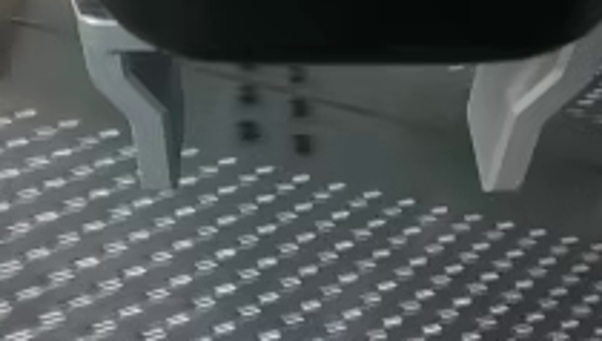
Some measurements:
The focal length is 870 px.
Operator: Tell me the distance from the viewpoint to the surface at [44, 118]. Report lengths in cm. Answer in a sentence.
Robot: The depth is 40.4cm.
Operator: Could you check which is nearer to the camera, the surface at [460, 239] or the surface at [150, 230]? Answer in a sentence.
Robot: I'd say the surface at [150, 230].
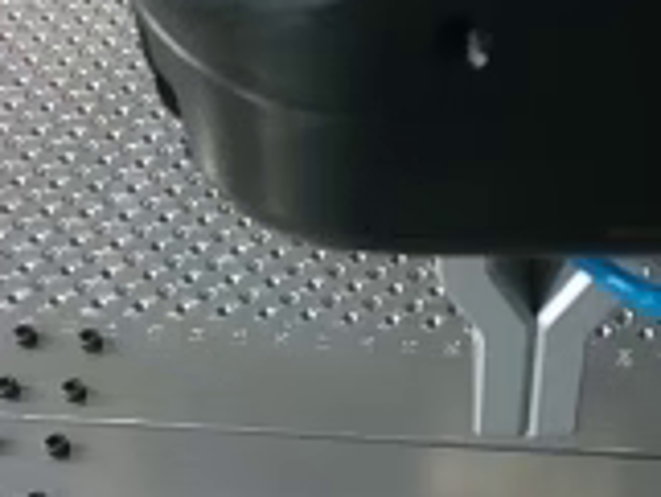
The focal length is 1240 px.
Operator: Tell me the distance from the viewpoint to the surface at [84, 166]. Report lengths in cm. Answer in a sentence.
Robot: The depth is 67.4cm.
